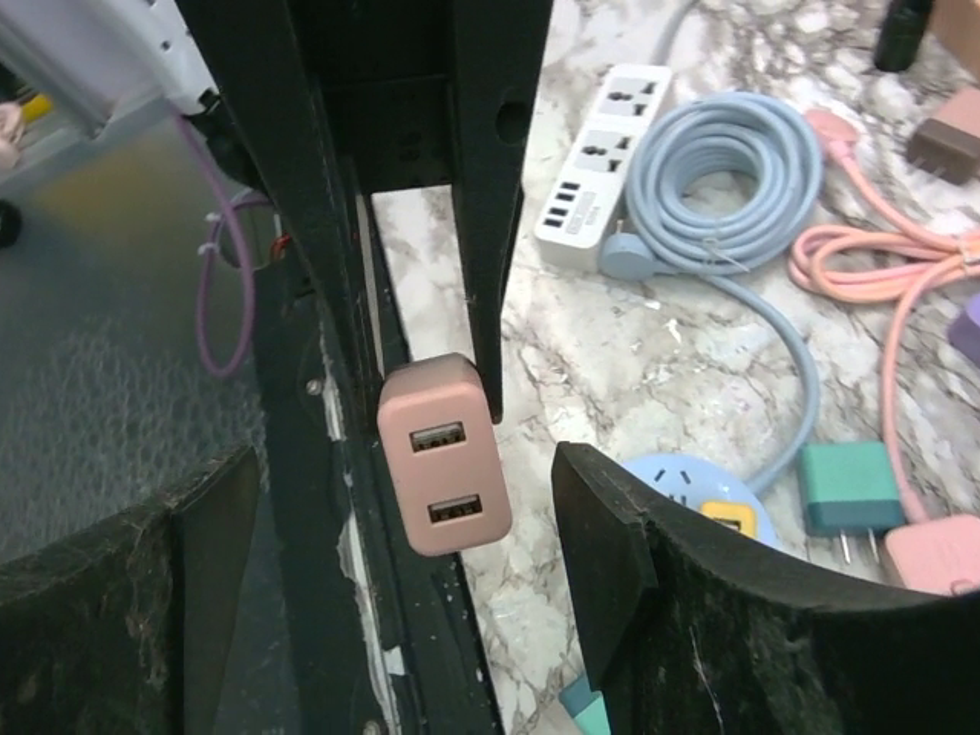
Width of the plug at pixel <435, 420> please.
2.5 cm
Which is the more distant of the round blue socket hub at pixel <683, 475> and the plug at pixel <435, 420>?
the round blue socket hub
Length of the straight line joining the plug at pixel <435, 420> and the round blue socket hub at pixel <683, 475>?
25.7 cm
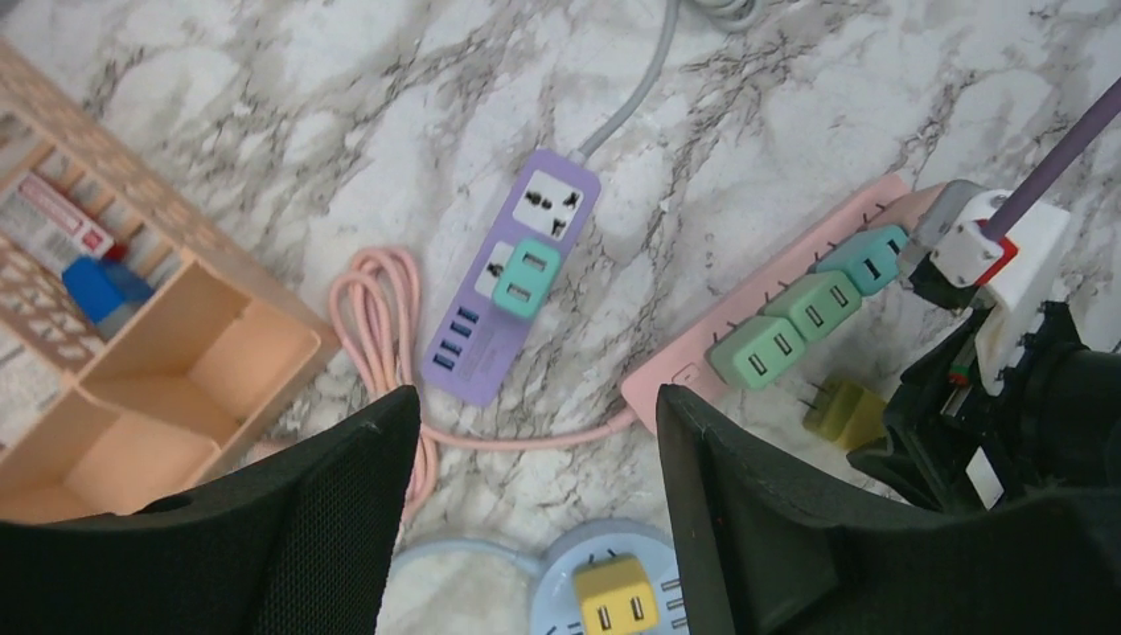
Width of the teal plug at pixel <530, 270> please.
2.6 cm
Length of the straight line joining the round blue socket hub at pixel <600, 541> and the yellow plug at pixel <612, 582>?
3.7 cm
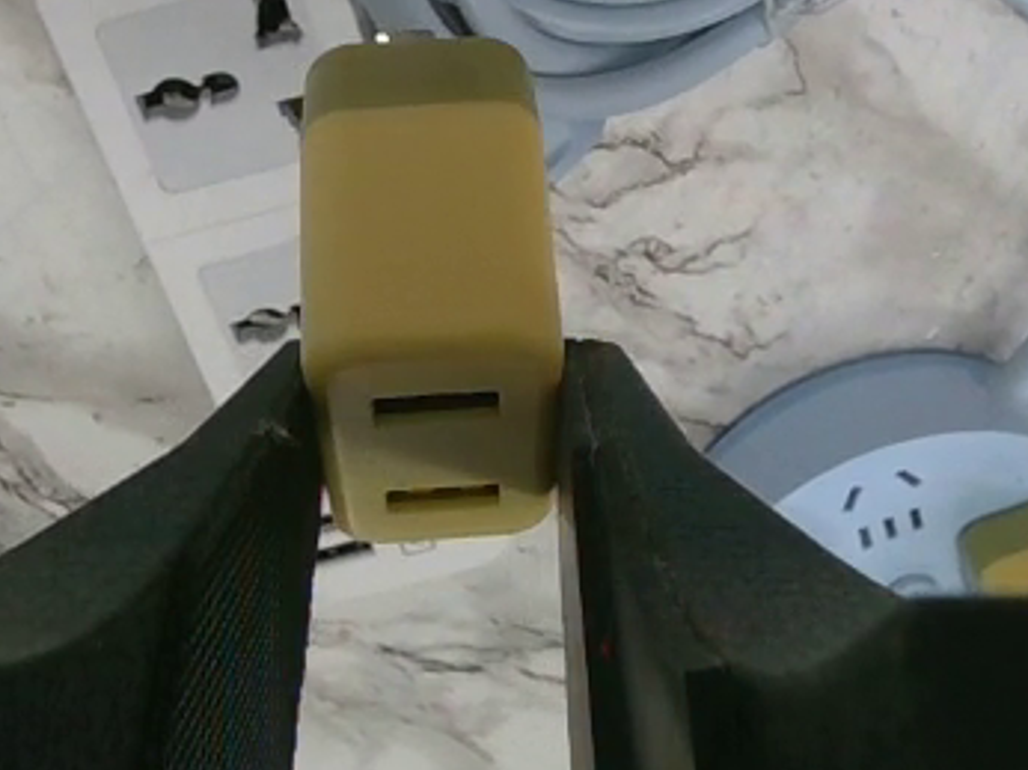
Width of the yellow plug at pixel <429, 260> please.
2.5 cm
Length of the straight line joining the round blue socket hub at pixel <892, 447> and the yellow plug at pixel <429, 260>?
19.0 cm
